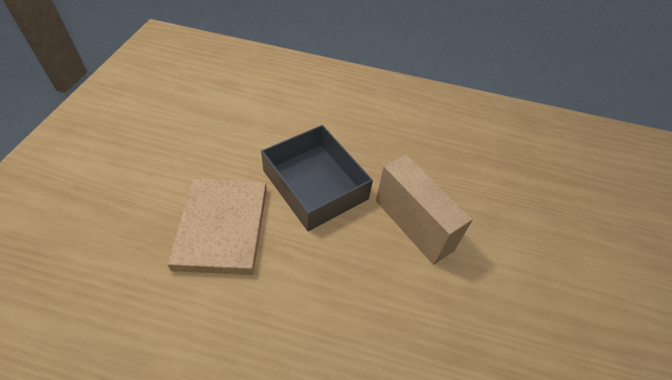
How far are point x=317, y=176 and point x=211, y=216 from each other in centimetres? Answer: 17.8
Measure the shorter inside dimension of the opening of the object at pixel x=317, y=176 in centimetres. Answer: 10.7
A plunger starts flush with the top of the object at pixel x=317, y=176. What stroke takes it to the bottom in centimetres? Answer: 4.5
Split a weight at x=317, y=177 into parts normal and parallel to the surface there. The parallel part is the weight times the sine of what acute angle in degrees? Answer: 0
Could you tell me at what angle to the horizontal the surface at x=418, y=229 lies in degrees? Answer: 90
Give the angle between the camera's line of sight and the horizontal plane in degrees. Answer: 52
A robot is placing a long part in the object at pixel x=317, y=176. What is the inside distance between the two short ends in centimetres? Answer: 13.1
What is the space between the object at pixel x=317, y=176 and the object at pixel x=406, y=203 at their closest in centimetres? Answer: 1.0
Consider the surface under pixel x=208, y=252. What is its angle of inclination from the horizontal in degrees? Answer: 0
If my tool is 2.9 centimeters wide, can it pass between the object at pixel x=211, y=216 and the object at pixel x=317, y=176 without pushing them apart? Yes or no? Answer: no
